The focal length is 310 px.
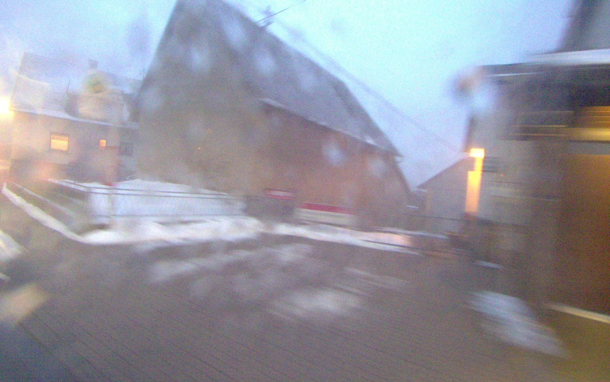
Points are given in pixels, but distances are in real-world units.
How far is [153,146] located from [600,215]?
51.5 ft

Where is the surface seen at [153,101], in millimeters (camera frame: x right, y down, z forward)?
(-7290, -4499, 14981)

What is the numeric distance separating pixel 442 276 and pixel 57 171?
2735 cm

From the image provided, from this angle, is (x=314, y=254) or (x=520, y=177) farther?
(x=314, y=254)

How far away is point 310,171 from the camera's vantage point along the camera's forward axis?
31.0ft

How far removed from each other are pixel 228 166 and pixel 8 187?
32.8 ft

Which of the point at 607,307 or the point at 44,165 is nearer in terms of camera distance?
the point at 607,307

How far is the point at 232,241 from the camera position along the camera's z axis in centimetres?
772

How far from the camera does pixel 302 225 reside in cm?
941

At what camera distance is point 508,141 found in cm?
760

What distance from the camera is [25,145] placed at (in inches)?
863

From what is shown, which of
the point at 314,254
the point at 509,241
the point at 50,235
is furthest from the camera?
the point at 314,254

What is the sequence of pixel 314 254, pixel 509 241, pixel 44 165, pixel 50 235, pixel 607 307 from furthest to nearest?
pixel 44 165
pixel 314 254
pixel 509 241
pixel 50 235
pixel 607 307

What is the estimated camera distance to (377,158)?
18.6 metres

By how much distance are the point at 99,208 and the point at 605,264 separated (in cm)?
982

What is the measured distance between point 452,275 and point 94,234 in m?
7.03

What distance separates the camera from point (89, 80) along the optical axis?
5.72m

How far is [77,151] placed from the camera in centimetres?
2366

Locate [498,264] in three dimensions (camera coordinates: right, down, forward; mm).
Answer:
(4625, 1501, 7568)

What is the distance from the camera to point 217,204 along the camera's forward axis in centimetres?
1032

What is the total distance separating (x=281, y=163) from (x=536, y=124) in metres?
9.37

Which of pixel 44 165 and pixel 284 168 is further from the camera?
pixel 44 165

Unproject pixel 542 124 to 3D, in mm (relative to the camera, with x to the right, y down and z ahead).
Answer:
(2412, -731, 3197)
